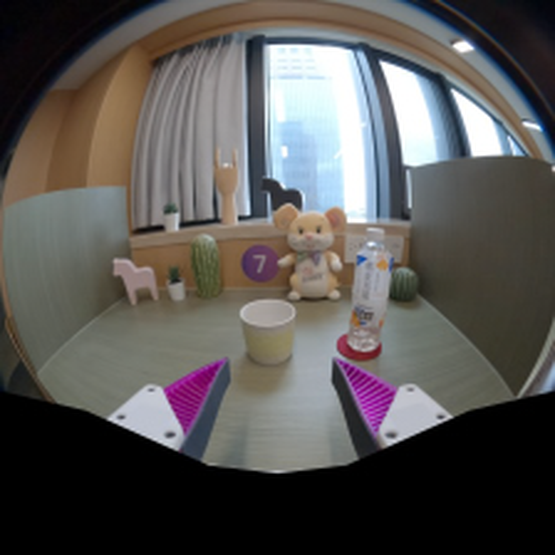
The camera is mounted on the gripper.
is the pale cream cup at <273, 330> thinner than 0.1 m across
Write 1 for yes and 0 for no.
1
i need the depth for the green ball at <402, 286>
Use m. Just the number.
0.531
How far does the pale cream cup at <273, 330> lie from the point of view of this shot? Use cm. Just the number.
31.9
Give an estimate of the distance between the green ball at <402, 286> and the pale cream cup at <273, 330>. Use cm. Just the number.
41.4
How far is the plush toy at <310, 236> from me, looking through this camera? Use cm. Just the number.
52.4
